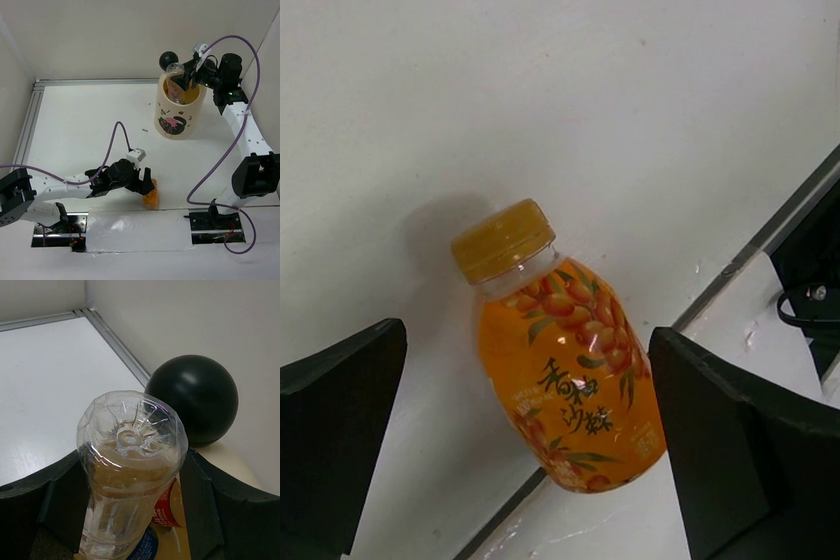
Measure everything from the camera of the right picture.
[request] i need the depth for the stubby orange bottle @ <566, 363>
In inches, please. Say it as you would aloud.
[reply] six inches
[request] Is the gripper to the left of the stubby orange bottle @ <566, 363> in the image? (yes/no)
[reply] yes
